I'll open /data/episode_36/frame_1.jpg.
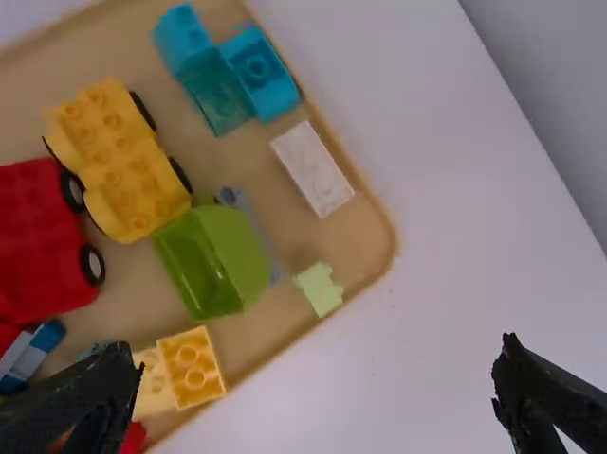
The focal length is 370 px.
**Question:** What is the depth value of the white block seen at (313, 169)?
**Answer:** 26.9 cm

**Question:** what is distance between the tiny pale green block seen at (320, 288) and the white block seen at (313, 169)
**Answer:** 8.6 cm

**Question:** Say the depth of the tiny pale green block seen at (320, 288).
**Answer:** 24.9 cm

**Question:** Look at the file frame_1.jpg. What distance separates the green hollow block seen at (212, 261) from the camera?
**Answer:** 21.4 cm

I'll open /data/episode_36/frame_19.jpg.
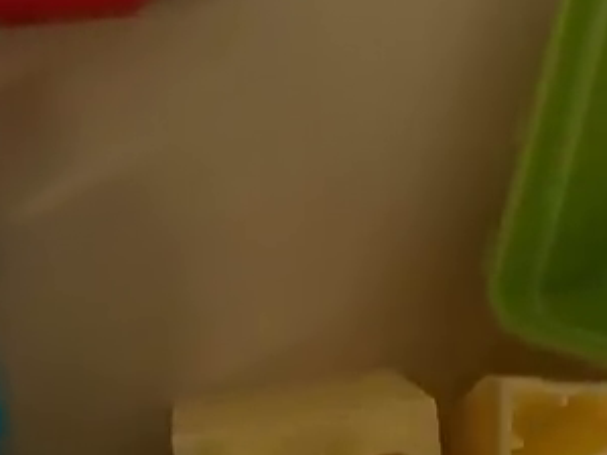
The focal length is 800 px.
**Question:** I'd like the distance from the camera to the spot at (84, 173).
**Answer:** 10.7 cm

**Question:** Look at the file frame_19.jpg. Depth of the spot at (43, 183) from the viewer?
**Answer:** 10.6 cm

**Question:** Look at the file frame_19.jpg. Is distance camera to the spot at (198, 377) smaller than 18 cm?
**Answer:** yes

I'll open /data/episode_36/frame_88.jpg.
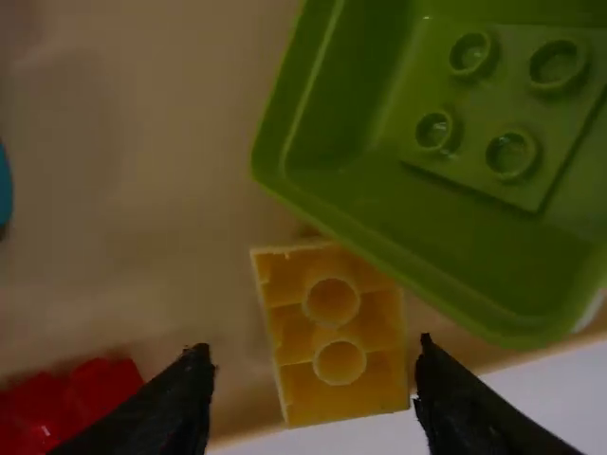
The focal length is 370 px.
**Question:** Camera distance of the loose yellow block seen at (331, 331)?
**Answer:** 8.9 cm

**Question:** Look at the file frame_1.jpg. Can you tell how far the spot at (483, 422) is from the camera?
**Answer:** 30.4 cm

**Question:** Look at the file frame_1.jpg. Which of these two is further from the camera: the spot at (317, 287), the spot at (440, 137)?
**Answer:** the spot at (440, 137)

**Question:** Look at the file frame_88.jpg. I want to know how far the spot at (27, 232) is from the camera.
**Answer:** 9.8 cm

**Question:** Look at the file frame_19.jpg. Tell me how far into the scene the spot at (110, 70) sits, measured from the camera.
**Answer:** 10.7 cm

